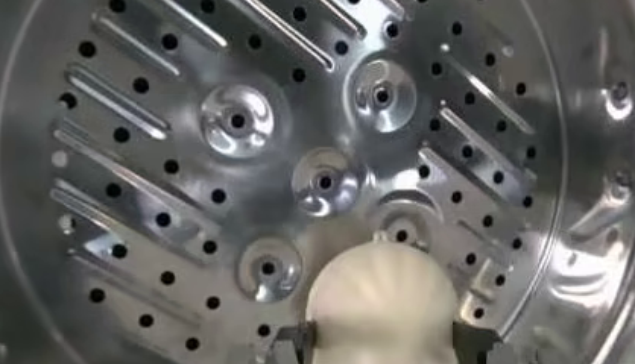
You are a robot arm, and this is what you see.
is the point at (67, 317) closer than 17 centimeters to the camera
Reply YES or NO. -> NO
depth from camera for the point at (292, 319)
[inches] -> 10.2 inches
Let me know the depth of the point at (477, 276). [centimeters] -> 28.2 centimeters
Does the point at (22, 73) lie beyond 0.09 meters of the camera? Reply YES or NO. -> YES
